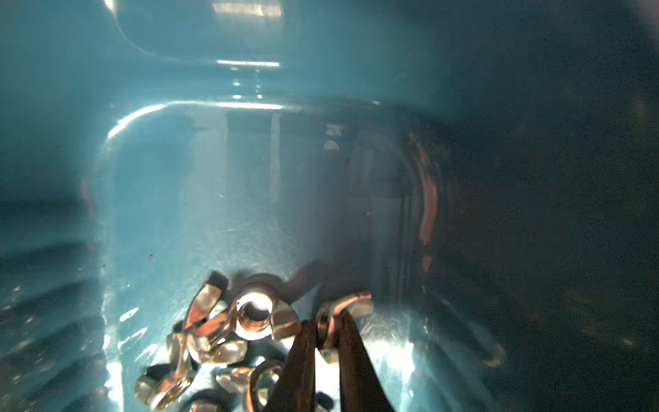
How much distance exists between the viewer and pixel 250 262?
0.097m

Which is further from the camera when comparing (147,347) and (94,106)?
(147,347)

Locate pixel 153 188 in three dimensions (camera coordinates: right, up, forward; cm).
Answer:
(-6.8, 0.5, 9.2)

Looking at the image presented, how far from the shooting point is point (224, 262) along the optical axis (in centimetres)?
9.7

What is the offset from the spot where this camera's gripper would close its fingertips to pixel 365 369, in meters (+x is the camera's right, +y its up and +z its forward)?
(0.011, 0.005, -0.027)

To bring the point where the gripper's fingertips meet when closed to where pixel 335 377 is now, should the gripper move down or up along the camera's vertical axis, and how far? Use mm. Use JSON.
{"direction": "down", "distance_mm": 22}

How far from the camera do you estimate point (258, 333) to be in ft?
0.312

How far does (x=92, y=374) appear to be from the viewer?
9.7 cm

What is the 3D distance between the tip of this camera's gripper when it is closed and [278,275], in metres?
0.030

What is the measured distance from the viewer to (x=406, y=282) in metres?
0.098

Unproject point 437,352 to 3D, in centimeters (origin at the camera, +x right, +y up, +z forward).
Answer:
(4.4, -5.4, 9.0)

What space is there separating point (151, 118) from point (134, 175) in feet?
0.073

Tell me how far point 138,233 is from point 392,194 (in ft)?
0.342

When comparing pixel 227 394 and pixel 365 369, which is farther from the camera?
pixel 227 394

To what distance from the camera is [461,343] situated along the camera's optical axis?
0.079m

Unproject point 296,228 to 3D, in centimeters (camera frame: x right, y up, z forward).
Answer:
(-1.2, -1.0, 9.5)

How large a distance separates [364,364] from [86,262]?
11.2 centimetres

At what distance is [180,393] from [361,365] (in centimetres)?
8.4

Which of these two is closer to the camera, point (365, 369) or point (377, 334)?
point (365, 369)

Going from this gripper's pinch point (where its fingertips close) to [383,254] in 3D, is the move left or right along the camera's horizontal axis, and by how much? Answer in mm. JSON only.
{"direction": "right", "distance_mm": 24}

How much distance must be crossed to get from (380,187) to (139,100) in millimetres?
95

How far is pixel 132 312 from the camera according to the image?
3.88 inches

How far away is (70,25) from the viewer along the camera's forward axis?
6.2 centimetres

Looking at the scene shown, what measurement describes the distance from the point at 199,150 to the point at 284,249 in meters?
0.049

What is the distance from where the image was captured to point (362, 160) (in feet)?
0.301
